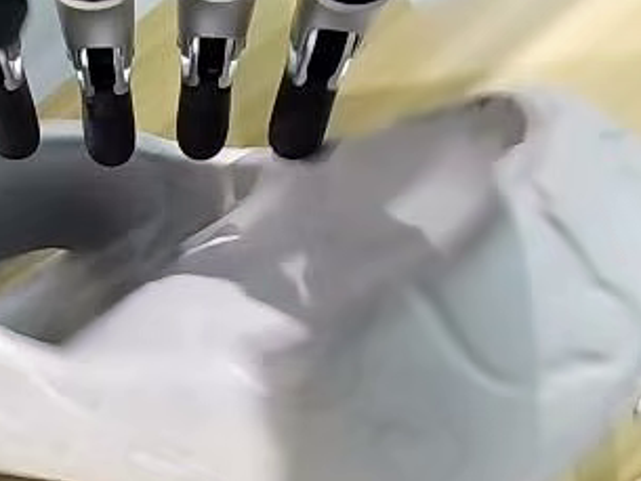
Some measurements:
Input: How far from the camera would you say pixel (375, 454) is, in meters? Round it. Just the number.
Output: 0.11
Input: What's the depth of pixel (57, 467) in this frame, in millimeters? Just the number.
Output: 141
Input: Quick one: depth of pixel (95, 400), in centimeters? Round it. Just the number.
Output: 13
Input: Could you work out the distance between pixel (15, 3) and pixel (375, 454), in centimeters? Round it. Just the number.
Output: 9
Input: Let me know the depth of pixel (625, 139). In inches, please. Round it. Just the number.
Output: 5
